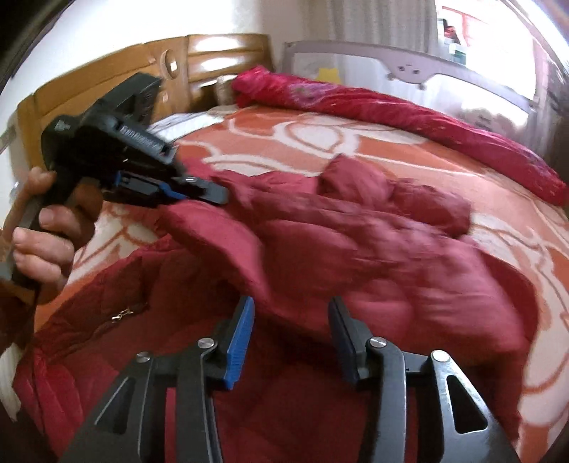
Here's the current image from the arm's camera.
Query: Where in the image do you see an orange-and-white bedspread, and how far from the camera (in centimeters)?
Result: (x=320, y=139), 56.1 cm
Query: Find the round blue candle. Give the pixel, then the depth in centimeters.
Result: Not in frame.
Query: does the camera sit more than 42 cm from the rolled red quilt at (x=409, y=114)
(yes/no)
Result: Yes.
